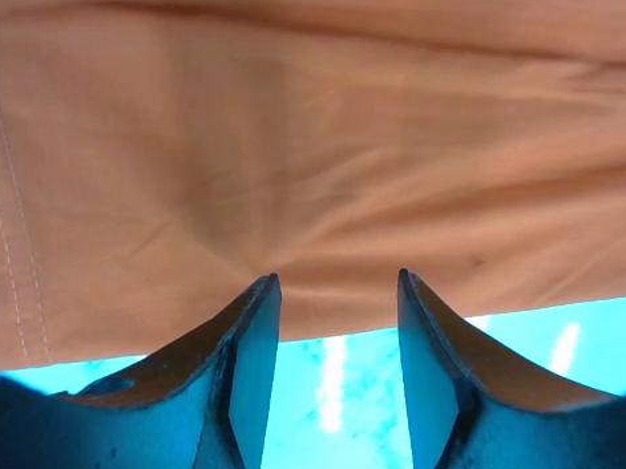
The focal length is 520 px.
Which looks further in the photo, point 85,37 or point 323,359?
point 323,359

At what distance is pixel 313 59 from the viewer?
147 millimetres

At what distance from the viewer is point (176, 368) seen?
84 millimetres

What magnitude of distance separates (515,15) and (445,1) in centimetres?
2.3

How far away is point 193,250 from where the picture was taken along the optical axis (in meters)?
0.17

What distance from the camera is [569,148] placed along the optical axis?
17.9cm

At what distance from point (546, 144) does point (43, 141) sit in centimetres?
15.9

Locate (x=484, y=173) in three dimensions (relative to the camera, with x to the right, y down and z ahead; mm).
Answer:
(60, -21, 178)

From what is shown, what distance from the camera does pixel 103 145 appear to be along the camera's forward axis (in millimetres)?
149

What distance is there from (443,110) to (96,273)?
123mm

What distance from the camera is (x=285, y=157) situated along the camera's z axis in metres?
0.16

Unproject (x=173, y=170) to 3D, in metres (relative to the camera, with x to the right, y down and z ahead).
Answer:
(-0.041, -0.019, 0.157)

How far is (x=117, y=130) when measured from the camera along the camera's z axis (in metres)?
0.15

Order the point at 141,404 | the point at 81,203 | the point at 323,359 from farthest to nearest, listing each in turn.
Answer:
the point at 323,359 → the point at 81,203 → the point at 141,404

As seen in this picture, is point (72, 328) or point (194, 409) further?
point (72, 328)

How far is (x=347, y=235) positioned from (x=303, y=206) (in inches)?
0.80

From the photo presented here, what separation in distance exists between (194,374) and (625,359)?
0.25 m

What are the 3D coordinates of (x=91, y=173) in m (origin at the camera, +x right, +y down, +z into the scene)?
(-0.064, -0.018, 0.153)

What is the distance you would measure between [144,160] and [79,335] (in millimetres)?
70

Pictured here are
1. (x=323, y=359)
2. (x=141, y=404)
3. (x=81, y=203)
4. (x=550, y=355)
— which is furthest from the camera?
(x=550, y=355)

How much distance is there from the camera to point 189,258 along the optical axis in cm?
17.5

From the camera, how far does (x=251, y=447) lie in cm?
10.7

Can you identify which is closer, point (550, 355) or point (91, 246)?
point (91, 246)
